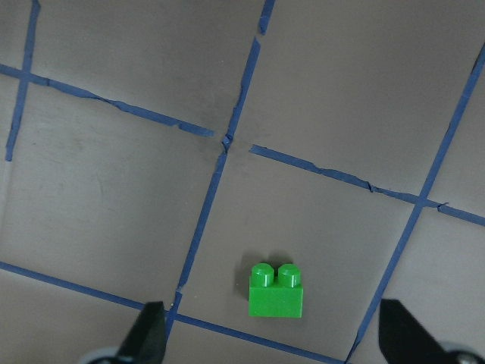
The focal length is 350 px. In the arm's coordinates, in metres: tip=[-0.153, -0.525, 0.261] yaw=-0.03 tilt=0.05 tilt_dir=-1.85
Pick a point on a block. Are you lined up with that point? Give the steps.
Block: at (275, 296)
Spot straight below the gripper: (257, 194)
Gap right in the picture ≈ 0.017 m
Gap up in the picture ≈ -0.116 m
Picture right, in the arm's axes = (cos(yaw), sin(yaw)) = (cos(-0.03), sin(-0.03)) = (1.000, -0.030)
Picture up, in the arm's axes = (-sin(yaw), cos(yaw)) = (0.030, 1.000)
Move = gap right · picture right + gap up · picture up = 0.017 · (1.000, -0.030) + (-0.116) · (0.030, 1.000) = (0.014, -0.117) m
New position = tip + move = (-0.153, -0.525) + (0.014, -0.117) = (-0.139, -0.642) m
Distance to move = √(0.014² + (-0.117)²) = 0.118 m
Lined up (within 0.02 m)? 0.118 ≥ 0.02, so no
